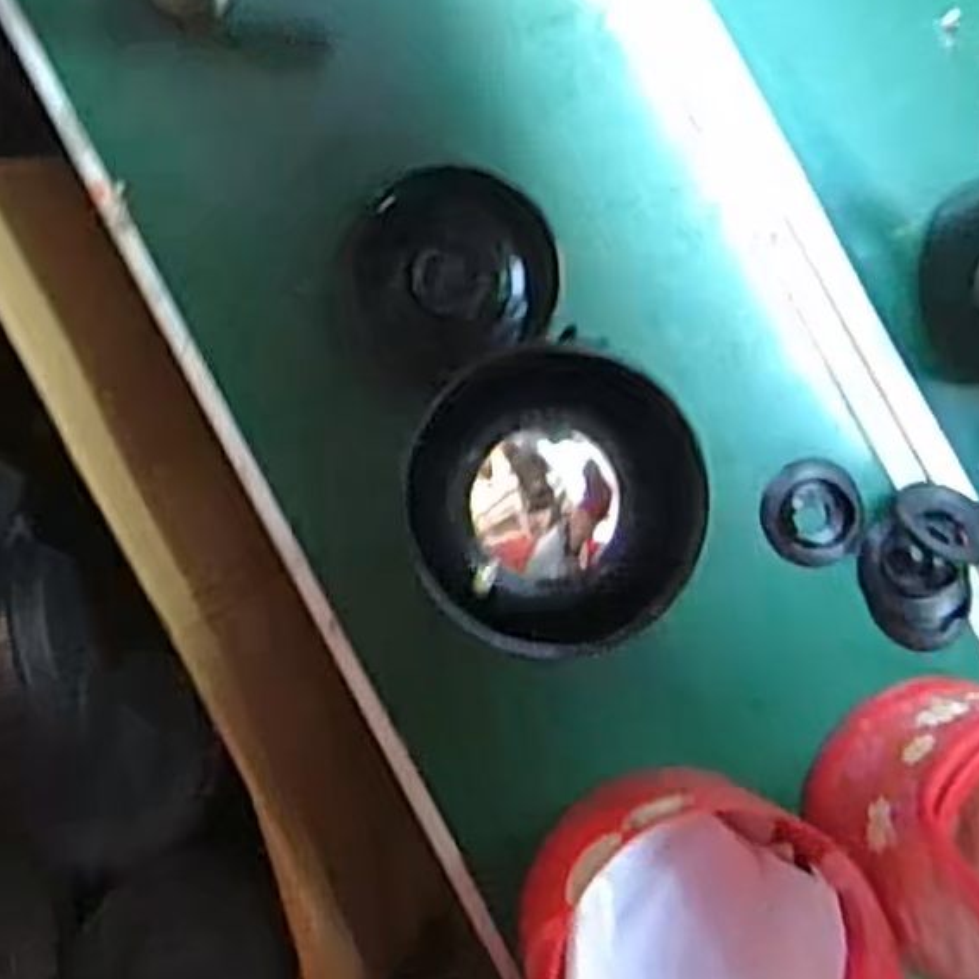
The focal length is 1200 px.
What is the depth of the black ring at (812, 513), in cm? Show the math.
Edges: (812, 457), (812, 568)
Physical size ≈ 6.5 cm
Size in pixels = 568 - 457 = 111 px
Distance = focal length * physical size / size in pixels = 1200 * 6.5 / 111 = 70.3 cm
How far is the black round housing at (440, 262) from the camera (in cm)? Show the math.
Edges: (440, 165), (440, 386)
Physical size ≈ 12.7 cm
Size in pixels = 386 - 165 = 221 px
Distance = focal length * physical size / size in pixels = 1200 * 12.7 / 221 = 69.0 cm
